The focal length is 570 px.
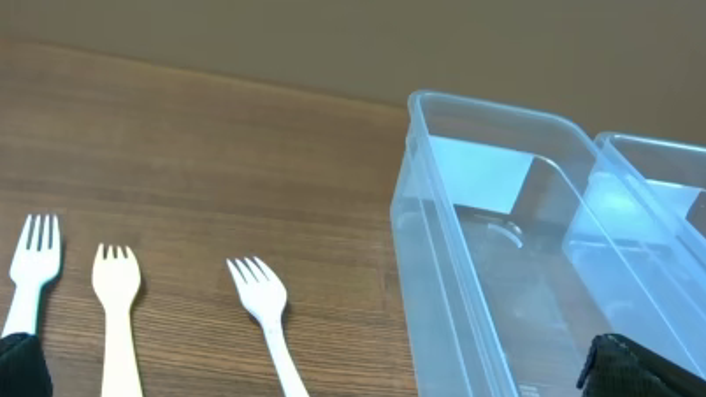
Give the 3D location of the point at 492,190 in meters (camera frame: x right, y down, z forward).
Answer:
(0.110, -0.007, 0.462)

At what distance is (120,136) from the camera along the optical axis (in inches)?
18.05

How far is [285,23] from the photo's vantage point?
1.887 feet

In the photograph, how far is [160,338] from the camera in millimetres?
306

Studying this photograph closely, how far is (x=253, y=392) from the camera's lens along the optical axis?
293mm

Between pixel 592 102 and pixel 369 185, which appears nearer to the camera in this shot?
pixel 369 185

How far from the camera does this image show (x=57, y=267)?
0.322m

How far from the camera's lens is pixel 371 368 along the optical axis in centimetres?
32.4

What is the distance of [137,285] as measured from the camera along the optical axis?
32.8 cm

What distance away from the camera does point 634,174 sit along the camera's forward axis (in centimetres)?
38.3

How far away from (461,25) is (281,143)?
9.13 inches

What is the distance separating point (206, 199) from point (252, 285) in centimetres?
9.7

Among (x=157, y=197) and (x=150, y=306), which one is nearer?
(x=150, y=306)

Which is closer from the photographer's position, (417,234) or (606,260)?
(417,234)

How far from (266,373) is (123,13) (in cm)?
42.2

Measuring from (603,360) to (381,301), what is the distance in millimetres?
279

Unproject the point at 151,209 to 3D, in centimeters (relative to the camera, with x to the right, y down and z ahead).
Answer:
(-14.0, 0.8, 39.1)
